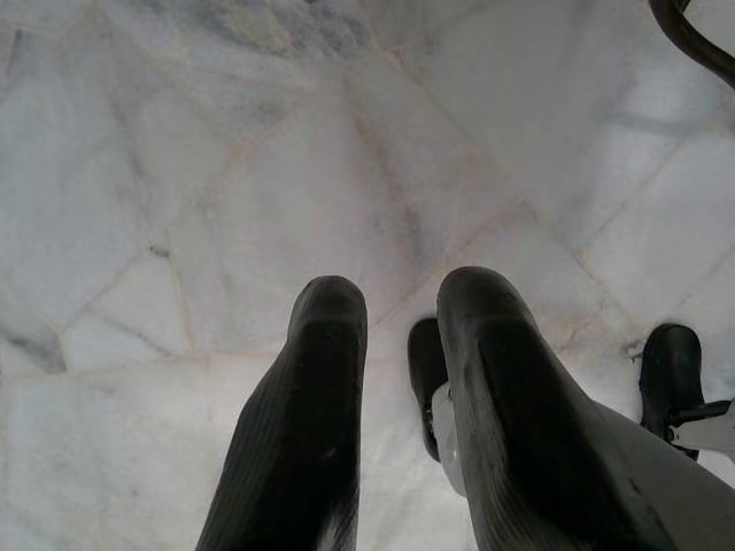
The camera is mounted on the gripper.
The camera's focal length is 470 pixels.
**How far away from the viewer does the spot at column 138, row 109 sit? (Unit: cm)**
Around 69.3cm.

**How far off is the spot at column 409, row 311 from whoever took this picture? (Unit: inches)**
Around 26.2in.

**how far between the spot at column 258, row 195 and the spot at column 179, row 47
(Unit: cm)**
Around 25.3cm.

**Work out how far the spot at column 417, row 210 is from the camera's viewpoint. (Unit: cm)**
Around 66.3cm.

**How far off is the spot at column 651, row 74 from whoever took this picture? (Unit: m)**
Around 0.649m.

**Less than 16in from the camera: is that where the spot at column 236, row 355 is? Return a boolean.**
False

